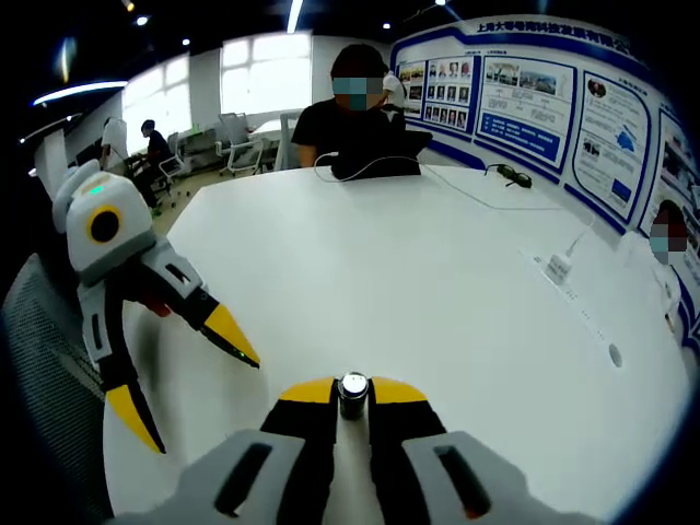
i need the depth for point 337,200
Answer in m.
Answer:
0.39
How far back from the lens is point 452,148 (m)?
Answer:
2.54
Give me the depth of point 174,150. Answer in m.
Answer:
2.05
